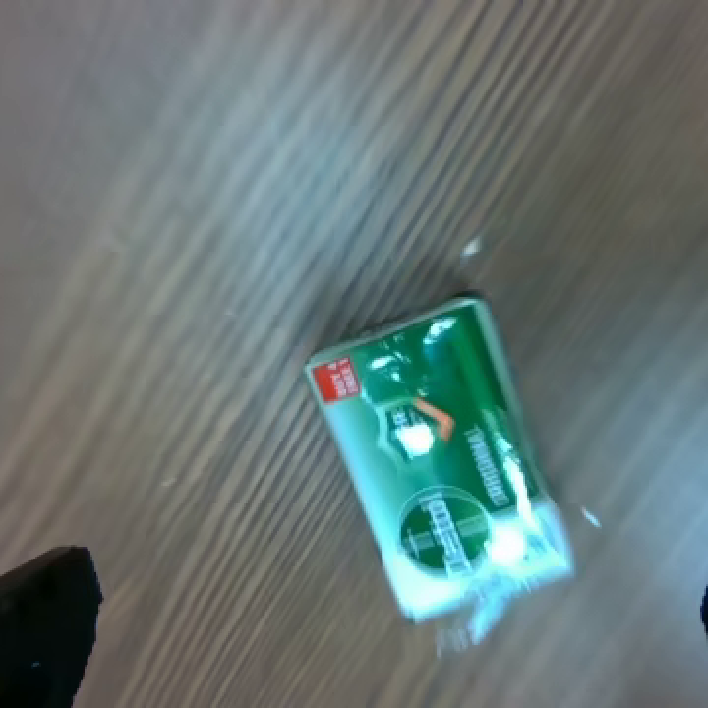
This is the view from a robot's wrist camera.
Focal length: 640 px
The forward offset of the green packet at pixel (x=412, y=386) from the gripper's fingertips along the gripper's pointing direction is 3.5 inches.
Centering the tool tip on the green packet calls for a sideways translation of 0.2 inches to the right.
